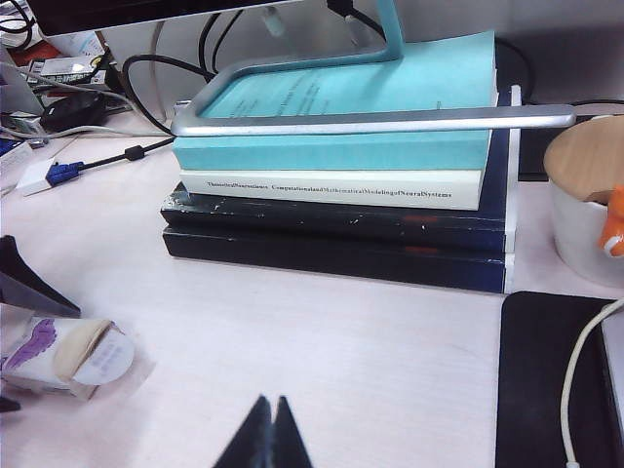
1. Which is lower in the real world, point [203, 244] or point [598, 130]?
point [203, 244]
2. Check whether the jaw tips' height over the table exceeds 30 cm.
nope
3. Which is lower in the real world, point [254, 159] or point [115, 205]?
point [115, 205]
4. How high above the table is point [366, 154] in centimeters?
8.4 cm
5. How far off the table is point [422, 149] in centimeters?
8.7 cm
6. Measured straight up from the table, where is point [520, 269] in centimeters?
0.0 cm
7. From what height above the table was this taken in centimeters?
25.8 cm
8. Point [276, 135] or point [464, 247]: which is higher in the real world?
point [276, 135]
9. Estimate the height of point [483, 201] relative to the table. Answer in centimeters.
4.7 cm
